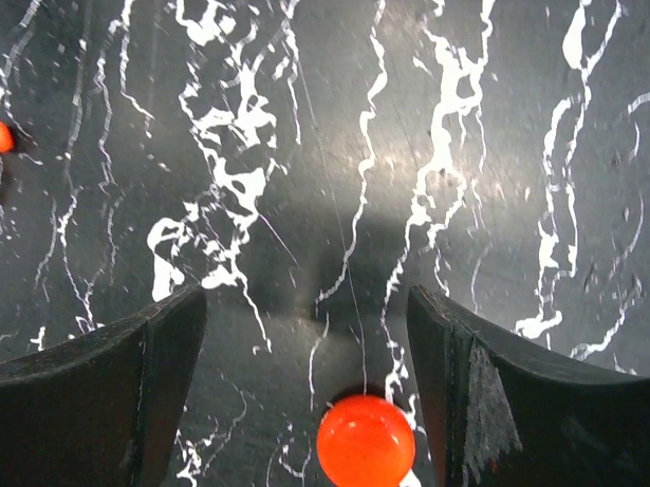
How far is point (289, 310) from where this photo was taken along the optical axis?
8.66 inches

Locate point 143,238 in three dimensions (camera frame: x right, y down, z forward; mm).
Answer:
(-98, -3, 225)

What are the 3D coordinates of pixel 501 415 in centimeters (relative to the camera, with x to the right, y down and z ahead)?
(3.2, 3.1, 7.4)

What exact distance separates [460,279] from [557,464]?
15.3 centimetres

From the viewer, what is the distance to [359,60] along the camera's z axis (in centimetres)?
20.6

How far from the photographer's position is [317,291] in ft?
0.713

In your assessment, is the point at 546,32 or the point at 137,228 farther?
the point at 137,228

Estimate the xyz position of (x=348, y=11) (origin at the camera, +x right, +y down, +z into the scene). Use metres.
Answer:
(0.011, -0.115, 0.204)

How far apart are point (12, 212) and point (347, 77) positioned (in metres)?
0.199

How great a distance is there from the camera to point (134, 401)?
0.091 m

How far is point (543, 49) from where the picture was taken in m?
0.196

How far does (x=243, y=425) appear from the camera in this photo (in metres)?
0.228

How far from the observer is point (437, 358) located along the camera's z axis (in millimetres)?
113

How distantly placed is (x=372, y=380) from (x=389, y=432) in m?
0.028

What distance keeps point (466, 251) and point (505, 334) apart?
0.116 meters

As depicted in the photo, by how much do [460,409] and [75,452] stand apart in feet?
0.253

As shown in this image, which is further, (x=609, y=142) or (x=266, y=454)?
(x=266, y=454)

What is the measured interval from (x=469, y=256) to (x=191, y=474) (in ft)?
0.643

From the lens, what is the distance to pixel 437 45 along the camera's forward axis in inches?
7.92

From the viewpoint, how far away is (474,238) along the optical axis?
20.7cm

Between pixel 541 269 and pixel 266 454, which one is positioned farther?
pixel 266 454
